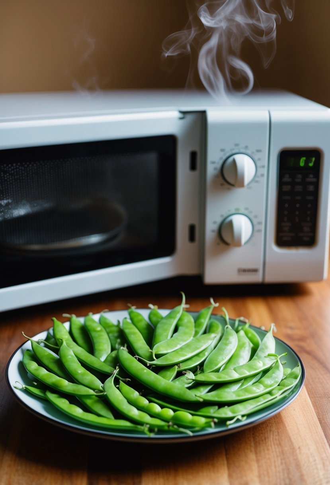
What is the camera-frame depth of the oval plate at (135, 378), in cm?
61.7
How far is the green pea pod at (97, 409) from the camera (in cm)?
62.9
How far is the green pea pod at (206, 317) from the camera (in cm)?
84.3
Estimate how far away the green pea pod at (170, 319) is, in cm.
79.7
